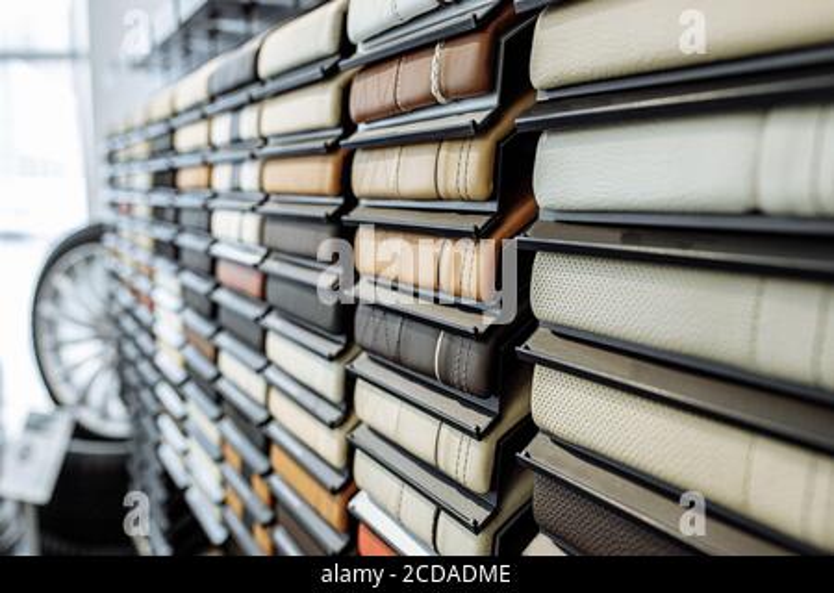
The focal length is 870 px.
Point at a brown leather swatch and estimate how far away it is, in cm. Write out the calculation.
Position in the image: (314, 490)
Edges: (271, 453), (349, 521)
Apparent span = sqrt((349 - 271)**2 + (521 - 453)**2) = 103 px
Real span ~ 12.9 cm
Depth = focal length * real span / apparent span = 870 * 12.9 / 103 = 109.0 cm
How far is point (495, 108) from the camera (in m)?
0.750
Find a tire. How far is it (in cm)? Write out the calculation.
Position in the image: (78, 336)
Edges: (65, 238), (93, 438)
Apparent span = sqrt((93 - 65)**2 + (438 - 238)**2) = 202 px
Real span ~ 60.5 cm
Depth = focal length * real span / apparent span = 870 * 60.5 / 202 = 260.6 cm
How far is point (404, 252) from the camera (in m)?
0.867
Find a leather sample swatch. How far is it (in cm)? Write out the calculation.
Position in the image: (440, 256)
Edges: (356, 264), (534, 217)
Apparent span = sqrt((534 - 356)**2 + (264 - 217)**2) = 184 px
Real span ~ 17.4 cm
Depth = focal length * real span / apparent span = 870 * 17.4 / 184 = 82.3 cm
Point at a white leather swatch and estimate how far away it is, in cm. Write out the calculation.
Position in the image: (440, 434)
Edges: (356, 412), (495, 449)
Apparent span = sqrt((495 - 356)**2 + (449 - 412)**2) = 144 px
Real span ~ 14.0 cm
Depth = focal length * real span / apparent span = 870 * 14.0 / 144 = 84.6 cm
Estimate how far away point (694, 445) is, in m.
0.629
